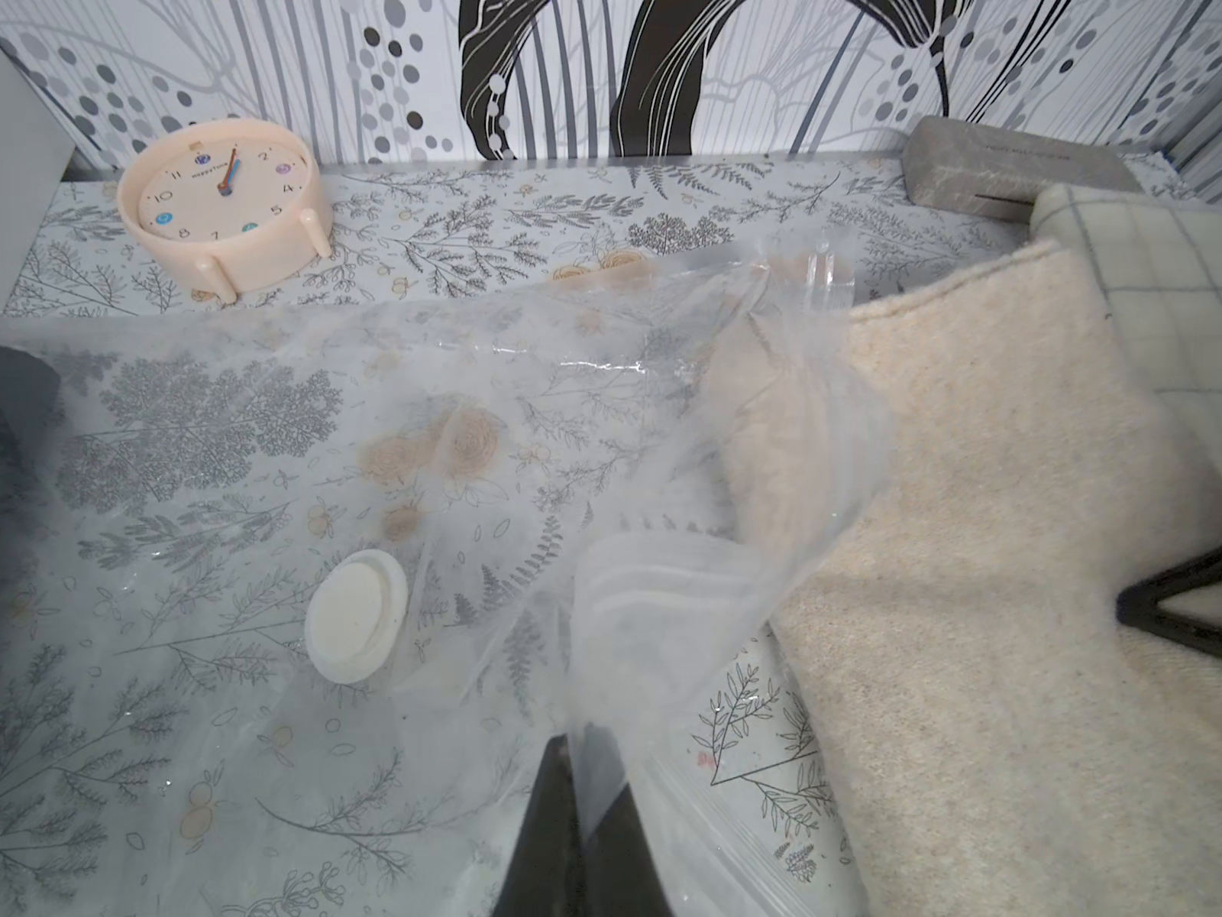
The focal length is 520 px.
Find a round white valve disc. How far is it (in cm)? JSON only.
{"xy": [356, 617], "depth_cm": 26.6}
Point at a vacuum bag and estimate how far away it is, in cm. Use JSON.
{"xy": [625, 380], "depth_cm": 33.4}
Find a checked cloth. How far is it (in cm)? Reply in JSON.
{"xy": [1179, 301], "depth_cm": 31.2}
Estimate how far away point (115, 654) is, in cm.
25.4
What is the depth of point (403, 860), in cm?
22.3
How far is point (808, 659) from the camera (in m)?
0.23
